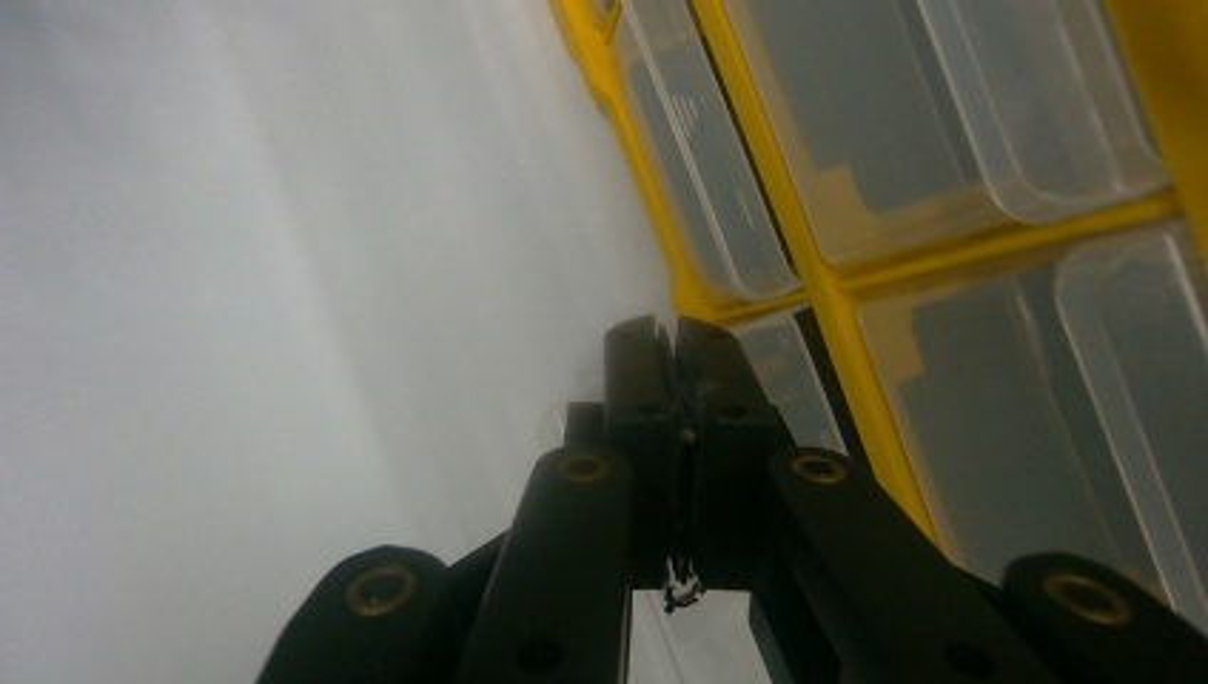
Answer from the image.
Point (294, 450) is 0cm above the tabletop.
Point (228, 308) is 0cm above the tabletop.
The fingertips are 16cm off the tabletop.
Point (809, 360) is 10cm above the tabletop.
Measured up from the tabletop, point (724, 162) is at 10cm.
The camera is 27cm above the tabletop.
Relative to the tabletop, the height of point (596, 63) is 2cm.
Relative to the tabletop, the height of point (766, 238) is 11cm.
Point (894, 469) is 12cm above the tabletop.
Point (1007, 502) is 12cm above the tabletop.
